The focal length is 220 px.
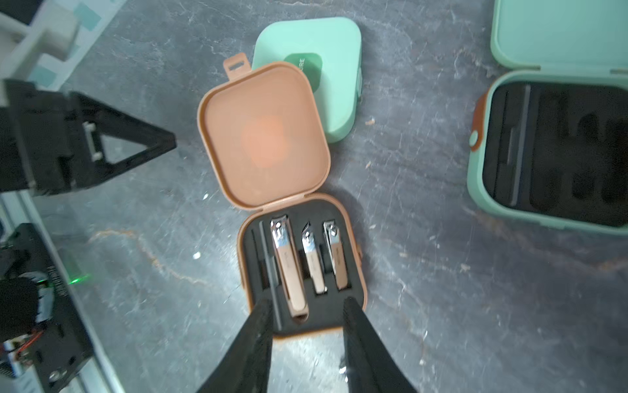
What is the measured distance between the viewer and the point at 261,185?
0.667 feet

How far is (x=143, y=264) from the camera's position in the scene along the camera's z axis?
250mm

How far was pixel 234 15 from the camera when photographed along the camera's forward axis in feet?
0.896

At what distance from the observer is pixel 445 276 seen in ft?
0.603

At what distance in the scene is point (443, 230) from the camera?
189 millimetres

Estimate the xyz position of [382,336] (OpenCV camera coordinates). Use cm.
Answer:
(6.3, 11.6, 18.7)

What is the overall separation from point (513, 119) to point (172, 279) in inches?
13.72

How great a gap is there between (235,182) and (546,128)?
26.0cm

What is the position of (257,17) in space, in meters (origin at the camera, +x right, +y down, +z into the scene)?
(-0.062, -0.195, 0.265)

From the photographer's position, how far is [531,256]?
17.3 centimetres

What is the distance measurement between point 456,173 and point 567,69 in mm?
108

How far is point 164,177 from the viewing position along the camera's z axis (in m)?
0.261

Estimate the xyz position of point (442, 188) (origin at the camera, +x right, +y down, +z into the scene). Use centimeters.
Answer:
(11.8, -0.2, 19.4)

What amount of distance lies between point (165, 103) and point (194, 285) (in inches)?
8.20

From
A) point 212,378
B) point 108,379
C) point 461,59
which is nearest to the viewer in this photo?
point 212,378

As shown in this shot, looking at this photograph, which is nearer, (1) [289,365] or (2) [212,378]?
(2) [212,378]

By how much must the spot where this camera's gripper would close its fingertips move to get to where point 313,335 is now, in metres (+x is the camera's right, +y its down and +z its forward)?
(0.004, 0.064, 0.092)

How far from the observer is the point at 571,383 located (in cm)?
15.8

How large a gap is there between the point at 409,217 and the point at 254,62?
8.15 inches

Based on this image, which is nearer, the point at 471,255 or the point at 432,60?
the point at 471,255

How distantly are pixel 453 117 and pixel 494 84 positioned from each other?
3.4 centimetres

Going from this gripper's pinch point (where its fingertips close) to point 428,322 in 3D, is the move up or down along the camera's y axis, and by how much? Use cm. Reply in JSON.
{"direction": "down", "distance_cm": 5.1}

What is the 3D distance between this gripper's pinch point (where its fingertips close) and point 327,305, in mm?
107

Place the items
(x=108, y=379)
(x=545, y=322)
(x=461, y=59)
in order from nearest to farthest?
1. (x=545, y=322)
2. (x=461, y=59)
3. (x=108, y=379)

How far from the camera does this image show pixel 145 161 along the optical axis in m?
0.203

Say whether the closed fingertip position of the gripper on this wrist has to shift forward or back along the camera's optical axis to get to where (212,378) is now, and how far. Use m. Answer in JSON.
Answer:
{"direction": "back", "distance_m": 0.035}

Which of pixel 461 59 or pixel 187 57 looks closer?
pixel 461 59
